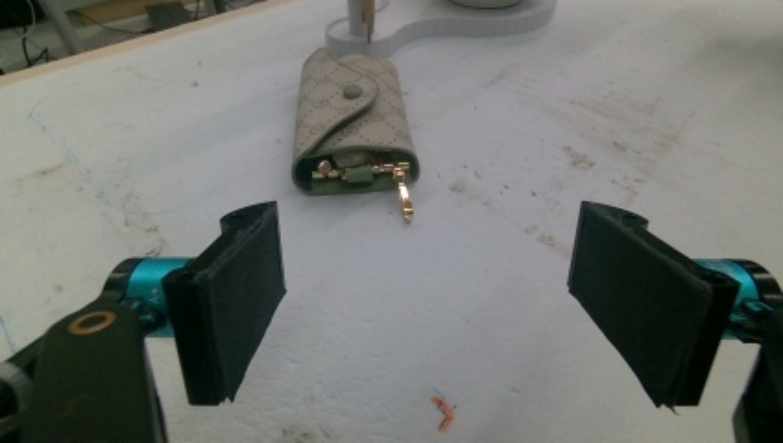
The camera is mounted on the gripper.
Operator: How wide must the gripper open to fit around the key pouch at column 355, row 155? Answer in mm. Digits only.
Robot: 56
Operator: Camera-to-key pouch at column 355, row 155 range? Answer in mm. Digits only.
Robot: 195
